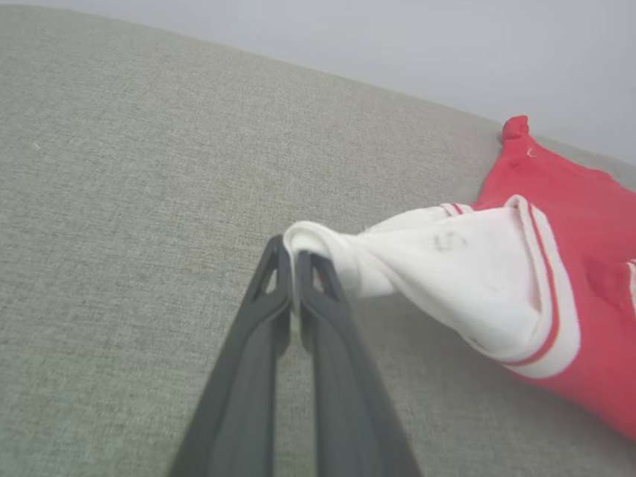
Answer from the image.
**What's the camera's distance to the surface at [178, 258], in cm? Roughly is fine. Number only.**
17

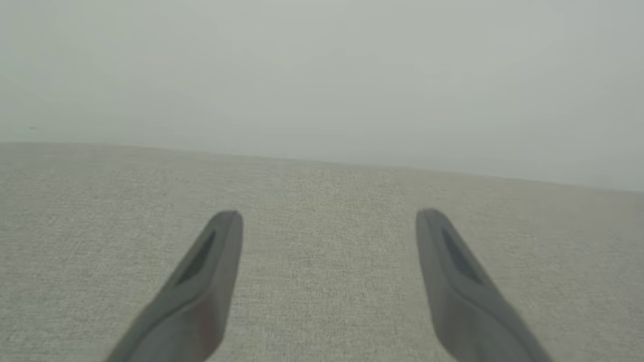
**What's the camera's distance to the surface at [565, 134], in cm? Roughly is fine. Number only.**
63

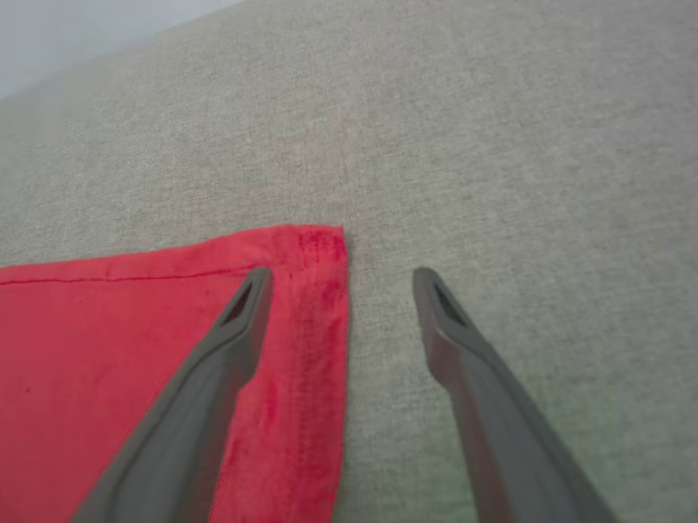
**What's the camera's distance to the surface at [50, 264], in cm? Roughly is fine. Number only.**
17

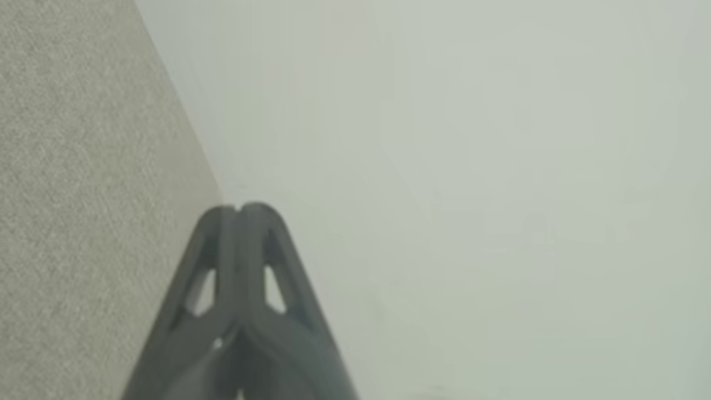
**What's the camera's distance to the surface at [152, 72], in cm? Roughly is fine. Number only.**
38

